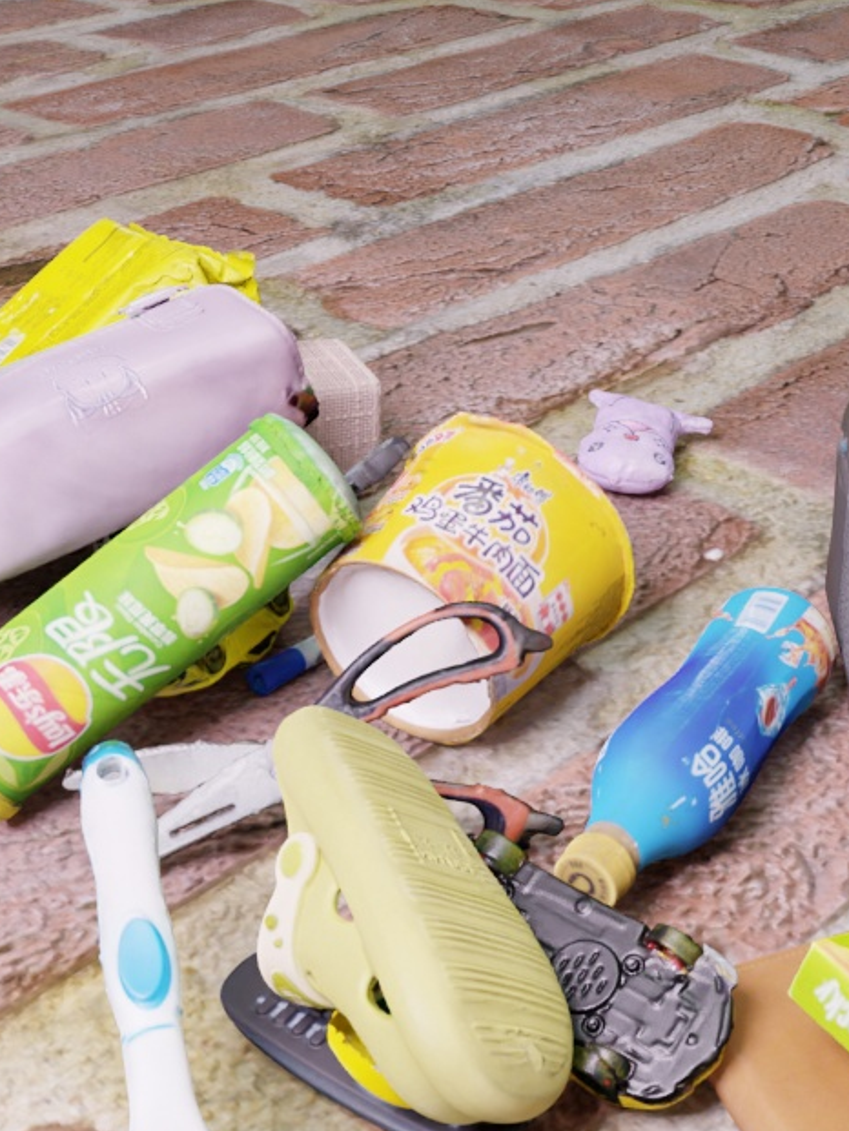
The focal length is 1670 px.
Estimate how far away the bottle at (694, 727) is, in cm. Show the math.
Endpoints: (803, 598), (583, 892)
Actual size: about 16.8 cm
Apparent size = sqrt((803 - 583)^2 + (892 - 598)^2) = 367 px
Depth = focal length * actual size / apparent size = 1670 * 16.8 / 367 = 76.4 cm
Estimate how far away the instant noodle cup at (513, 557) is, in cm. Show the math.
Endpoints: (570, 461), (361, 696)
Actual size: about 15.5 cm
Apparent size = sqrt((570 - 361)^2 + (696 - 461)^2) = 314 px
Depth = focal length * actual size / apparent size = 1670 * 15.5 / 314 = 82.4 cm
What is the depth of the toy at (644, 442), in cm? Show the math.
Endpoints: (589, 395), (712, 429)
Actual size: about 8.1 cm
Apparent size = sqrt((712 - 589)^2 + (429 - 395)^2) = 128 px
Depth = focal length * actual size / apparent size = 1670 * 8.1 / 128 = 105.7 cm
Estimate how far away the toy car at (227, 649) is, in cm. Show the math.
Endpoints: (162, 698), (291, 595)
Actual size: about 8.5 cm
Apparent size = sqrt((291 - 162)^2 + (698 - 595)^2) = 165 px
Depth = focal length * actual size / apparent size = 1670 * 8.5 / 165 = 86.0 cm
